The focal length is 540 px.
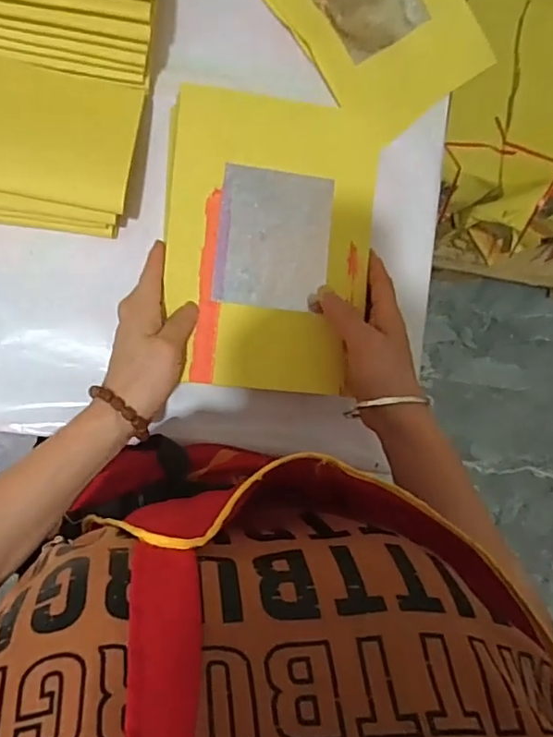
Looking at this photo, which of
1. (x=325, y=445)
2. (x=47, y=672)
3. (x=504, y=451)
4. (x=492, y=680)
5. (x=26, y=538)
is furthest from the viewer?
(x=504, y=451)

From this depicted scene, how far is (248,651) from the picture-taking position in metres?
0.180

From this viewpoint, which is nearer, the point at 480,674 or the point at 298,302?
the point at 480,674

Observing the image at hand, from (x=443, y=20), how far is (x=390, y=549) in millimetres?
491

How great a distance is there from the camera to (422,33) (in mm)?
514

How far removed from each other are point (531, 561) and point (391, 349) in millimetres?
1394

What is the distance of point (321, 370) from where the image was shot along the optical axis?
1.412 feet

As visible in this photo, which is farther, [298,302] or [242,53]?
[242,53]

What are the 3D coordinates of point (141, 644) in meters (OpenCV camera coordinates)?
(-0.043, 0.089, 0.167)

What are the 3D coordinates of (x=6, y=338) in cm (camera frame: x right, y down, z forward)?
(-23.2, -2.5, 44.5)

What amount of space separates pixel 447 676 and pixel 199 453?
24.8 centimetres

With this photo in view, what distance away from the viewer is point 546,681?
0.208 m

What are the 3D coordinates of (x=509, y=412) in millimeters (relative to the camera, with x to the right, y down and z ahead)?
(619, 123, 1549)

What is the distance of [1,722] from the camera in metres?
0.151

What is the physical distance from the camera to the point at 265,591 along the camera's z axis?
0.643ft

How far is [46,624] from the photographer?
0.574 feet

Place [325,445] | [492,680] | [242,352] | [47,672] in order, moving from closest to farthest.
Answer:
1. [47,672]
2. [492,680]
3. [242,352]
4. [325,445]

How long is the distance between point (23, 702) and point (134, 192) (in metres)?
0.401

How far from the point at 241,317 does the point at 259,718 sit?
0.969 ft

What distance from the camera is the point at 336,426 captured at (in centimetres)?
49.0

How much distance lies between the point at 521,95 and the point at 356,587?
1.150 meters

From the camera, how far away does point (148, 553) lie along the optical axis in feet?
0.656

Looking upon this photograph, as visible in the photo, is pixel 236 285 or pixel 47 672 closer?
pixel 47 672
